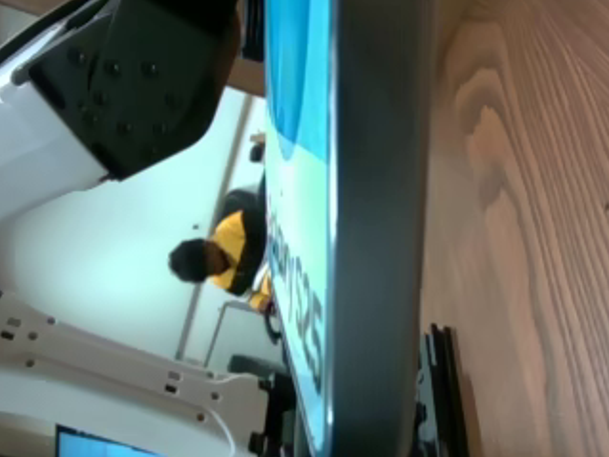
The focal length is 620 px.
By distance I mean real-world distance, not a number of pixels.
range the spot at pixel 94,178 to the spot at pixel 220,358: 3108mm
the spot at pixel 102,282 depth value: 3115mm
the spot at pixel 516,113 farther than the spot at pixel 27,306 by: 147mm
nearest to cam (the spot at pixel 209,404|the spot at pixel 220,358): the spot at pixel 209,404
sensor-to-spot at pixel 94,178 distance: 275mm
